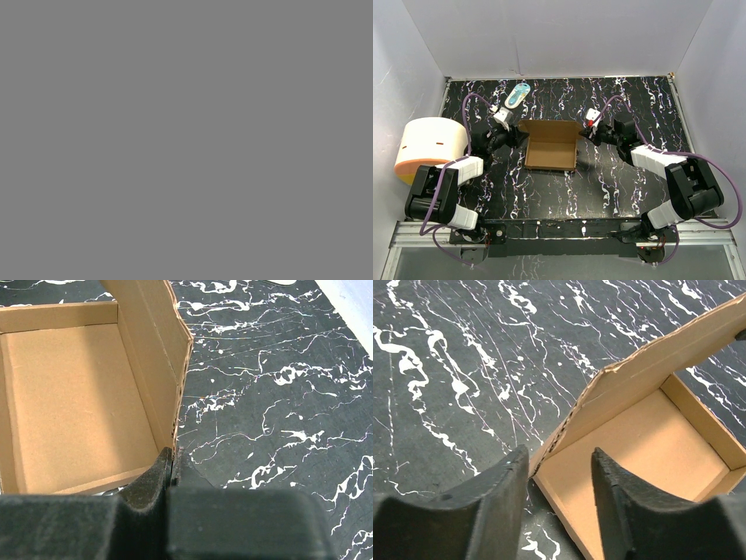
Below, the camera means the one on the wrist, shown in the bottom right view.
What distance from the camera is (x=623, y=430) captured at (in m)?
0.282

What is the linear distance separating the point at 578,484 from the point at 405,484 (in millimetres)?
157

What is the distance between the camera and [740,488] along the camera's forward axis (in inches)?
11.46

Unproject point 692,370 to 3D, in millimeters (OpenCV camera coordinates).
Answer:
(195, -72, 365)

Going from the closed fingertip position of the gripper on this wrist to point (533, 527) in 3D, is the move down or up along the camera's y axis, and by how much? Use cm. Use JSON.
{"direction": "down", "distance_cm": 7.8}

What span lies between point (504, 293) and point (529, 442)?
224 mm

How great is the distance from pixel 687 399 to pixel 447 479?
0.273 m

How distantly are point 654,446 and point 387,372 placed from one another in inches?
11.73

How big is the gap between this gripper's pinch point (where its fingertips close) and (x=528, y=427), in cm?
12.5

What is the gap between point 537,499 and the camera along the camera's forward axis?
0.238m

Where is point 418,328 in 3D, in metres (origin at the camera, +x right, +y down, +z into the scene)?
(-0.165, -0.107, 0.296)

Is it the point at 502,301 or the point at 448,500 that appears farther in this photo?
the point at 502,301

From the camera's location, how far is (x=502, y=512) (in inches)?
3.63

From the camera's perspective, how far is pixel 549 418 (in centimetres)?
27.9

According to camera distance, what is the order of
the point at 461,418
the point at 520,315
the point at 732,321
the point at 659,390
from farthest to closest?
the point at 520,315 → the point at 659,390 → the point at 461,418 → the point at 732,321

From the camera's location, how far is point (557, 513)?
0.224 m

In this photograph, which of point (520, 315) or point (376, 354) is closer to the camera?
point (376, 354)

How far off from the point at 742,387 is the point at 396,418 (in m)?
0.454

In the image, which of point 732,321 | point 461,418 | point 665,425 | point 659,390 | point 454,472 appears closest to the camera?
point 732,321

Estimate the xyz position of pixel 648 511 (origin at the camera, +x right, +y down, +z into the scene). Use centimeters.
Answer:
(2.0, 2.0, 5.5)

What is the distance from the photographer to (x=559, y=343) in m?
0.332

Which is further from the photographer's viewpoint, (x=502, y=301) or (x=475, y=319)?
(x=502, y=301)

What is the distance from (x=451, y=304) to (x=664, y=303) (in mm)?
338

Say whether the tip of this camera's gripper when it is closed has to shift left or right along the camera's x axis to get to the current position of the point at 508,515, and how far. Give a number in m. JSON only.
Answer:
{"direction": "left", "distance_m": 0.020}

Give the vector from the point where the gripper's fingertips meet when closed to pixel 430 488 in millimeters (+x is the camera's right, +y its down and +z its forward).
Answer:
(-114, 42, 73)

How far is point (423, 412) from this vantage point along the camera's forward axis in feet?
0.828

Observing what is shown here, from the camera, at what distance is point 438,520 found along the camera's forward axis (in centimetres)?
4.6
